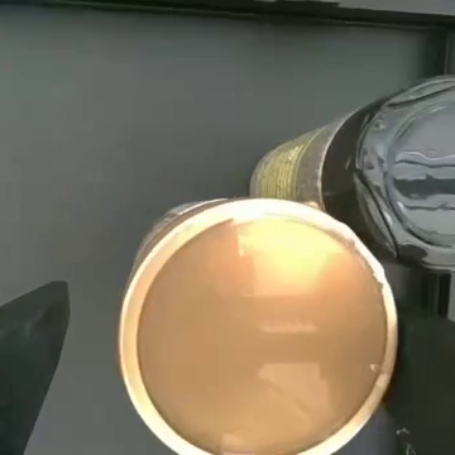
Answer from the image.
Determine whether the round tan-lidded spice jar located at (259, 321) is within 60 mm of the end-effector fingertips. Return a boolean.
true

